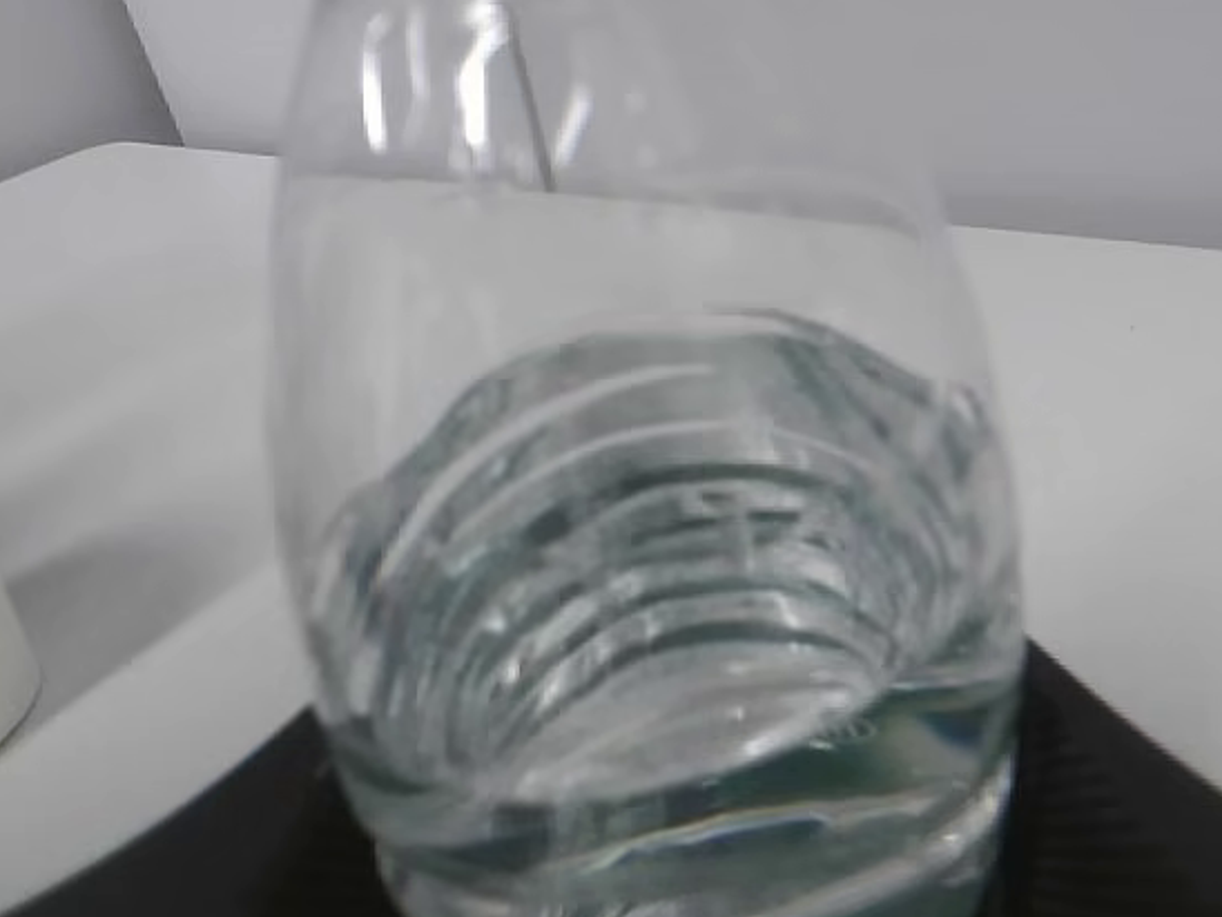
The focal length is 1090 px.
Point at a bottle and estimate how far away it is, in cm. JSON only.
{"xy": [616, 235], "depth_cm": 41.9}
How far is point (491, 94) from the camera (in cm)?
48.2
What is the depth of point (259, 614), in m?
0.266
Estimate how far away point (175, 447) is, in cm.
34.6
